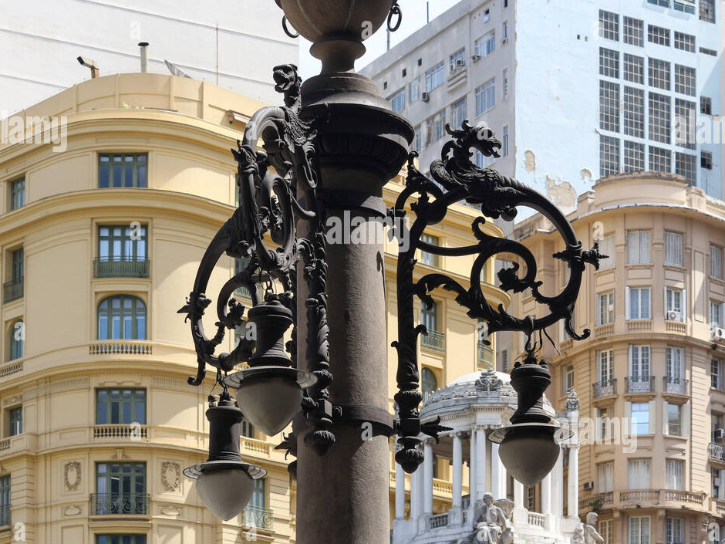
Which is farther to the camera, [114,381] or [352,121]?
[114,381]

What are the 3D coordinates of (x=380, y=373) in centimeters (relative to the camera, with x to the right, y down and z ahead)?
(11, 63, 1190)

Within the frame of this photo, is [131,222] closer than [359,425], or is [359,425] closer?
[359,425]

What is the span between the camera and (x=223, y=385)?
11942 millimetres

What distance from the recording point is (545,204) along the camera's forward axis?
12.7 m

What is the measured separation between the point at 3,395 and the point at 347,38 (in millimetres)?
58052

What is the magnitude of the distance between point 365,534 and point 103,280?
5816 centimetres

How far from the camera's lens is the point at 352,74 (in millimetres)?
12419

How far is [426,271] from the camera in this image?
2889 inches

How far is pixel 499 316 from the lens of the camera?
12.9 m

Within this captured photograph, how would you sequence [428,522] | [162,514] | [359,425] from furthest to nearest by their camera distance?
[428,522] > [162,514] > [359,425]

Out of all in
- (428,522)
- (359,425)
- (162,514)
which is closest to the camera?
(359,425)

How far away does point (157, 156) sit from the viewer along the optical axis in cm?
7026

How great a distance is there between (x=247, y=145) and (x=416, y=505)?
68.8m

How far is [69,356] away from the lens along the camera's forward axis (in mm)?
67474

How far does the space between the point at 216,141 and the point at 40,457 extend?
13625 mm

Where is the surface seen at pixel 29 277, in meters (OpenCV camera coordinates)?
(-12.14, 0.20, 69.72)

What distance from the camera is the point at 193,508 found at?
66660 millimetres

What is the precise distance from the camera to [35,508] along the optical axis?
217ft

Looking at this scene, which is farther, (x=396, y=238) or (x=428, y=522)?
(x=428, y=522)

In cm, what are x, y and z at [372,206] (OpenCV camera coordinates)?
(6, -41, 1204)

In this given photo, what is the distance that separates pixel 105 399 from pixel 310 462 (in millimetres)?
56332

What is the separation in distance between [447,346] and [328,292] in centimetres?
6696
